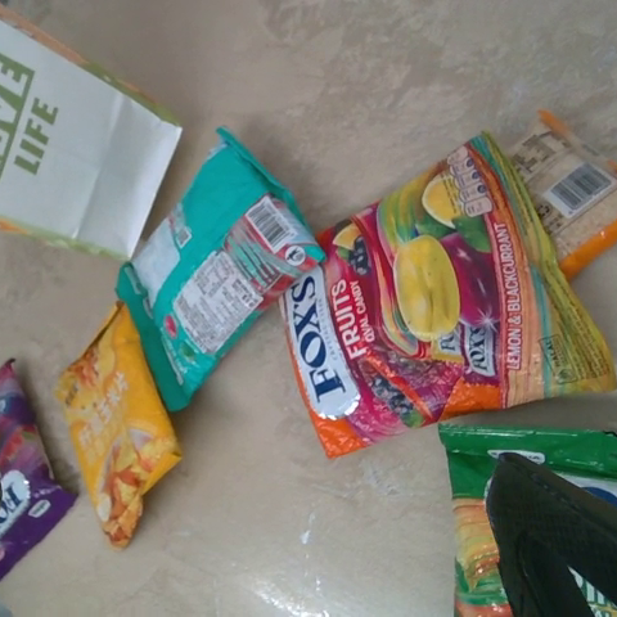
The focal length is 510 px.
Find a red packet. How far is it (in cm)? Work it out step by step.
Pixel: (436, 309)
Edges: (300, 385), (555, 258)
Apparent size = √((555 - 300)² + (385 - 258)²) = 285 px
Physical size ≈ 14.7 cm
Depth = focal length × physical size / apparent size = 510 × 14.7 / 285 = 26.3 cm
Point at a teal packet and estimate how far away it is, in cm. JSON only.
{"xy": [205, 277], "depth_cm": 33.3}
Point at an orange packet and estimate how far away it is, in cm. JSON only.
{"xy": [590, 193], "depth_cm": 22.9}
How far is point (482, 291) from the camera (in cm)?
23.3
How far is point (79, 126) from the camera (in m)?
0.34
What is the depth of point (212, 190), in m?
0.34
